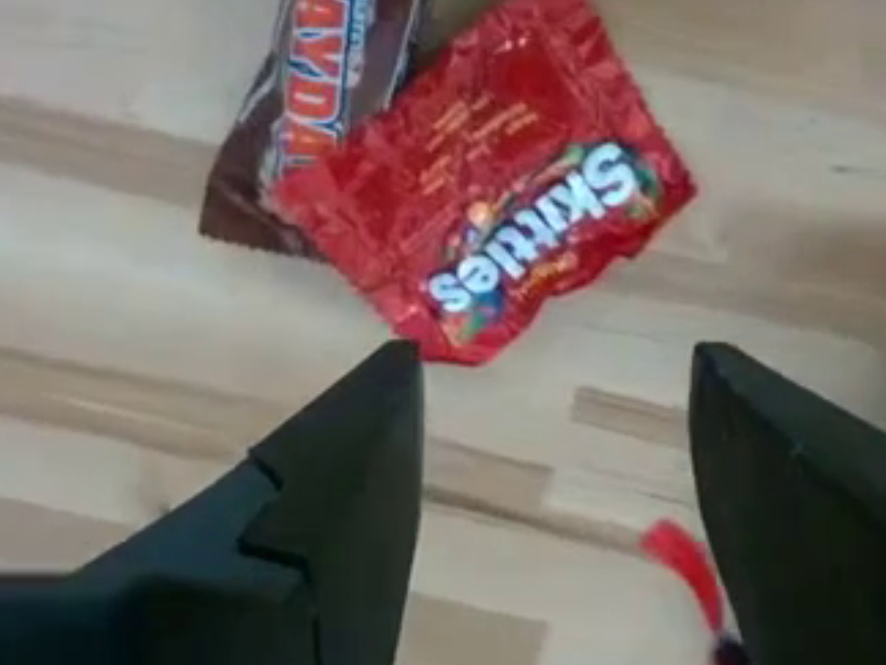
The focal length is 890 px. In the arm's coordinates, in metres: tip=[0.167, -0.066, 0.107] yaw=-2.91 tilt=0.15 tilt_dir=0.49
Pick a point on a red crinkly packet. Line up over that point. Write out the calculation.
Red crinkly packet: pixel (512, 223)
Where the gripper would land: (606, 140)
Offset right in the image ~ -0.021 m
Offset up in the image ~ -0.020 m
Image right, in the arm's axes = (cos(yaw), sin(yaw)) = (cos(-2.91), sin(-2.91)) = (-0.973, -0.230)
Image up, in the arm's axes = (-sin(yaw), cos(yaw)) = (0.230, -0.973)
Move = offset right * image right + offset up * image up = -0.021 * (-0.973, -0.230) + (-0.020) * (0.230, -0.973) = (0.016, 0.024) m
Target = tip + move = (0.167, -0.066) + (0.016, 0.024) = (0.183, -0.042) m
Distance to move = sqrt(0.016**2 + 0.024**2) = 0.029 m
Lined up to begin with (within 0.02 m)? 0.029 >= 0.02, so no
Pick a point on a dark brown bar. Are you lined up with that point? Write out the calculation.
Dark brown bar: pixel (340, 28)
Where the gripper would land: (606, 140)
Offset right in the image ~ -0.056 m
Offset up in the image ~ 0.029 m
Image right, in the arm's axes = (cos(yaw), sin(yaw)) = (cos(-2.91), sin(-2.91)) = (-0.973, -0.230)
Image up, in the arm's axes = (-sin(yaw), cos(yaw)) = (0.230, -0.973)
Move = offset right * image right + offset up * image up = -0.056 * (-0.973, -0.230) + 0.029 * (0.230, -0.973) = (0.061, -0.015) m
Target = tip + move = (0.167, -0.066) + (0.061, -0.015) = (0.228, -0.081) m
Distance to move = sqrt(0.061**2 + (-0.015)**2) = 0.063 m
Lined up (within 0.02 m)? 0.063 >= 0.02, so no
